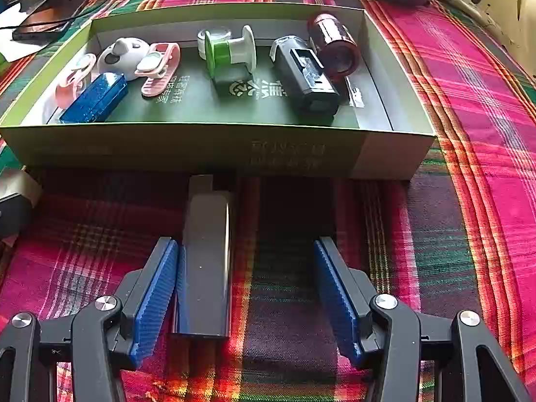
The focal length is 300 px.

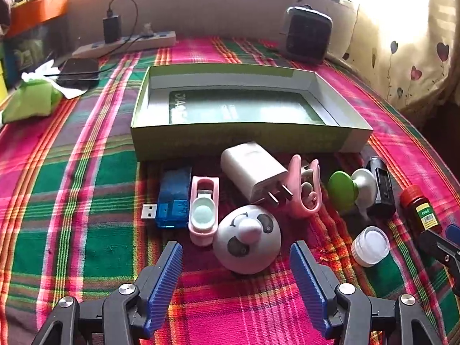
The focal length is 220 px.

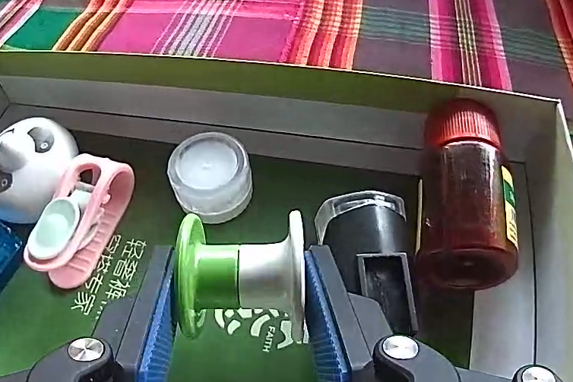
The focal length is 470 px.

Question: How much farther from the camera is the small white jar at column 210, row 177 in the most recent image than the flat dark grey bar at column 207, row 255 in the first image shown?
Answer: 34 millimetres

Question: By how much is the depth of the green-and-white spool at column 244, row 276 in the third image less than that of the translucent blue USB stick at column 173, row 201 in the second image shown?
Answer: 30 millimetres

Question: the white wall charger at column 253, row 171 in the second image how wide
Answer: About 46 millimetres

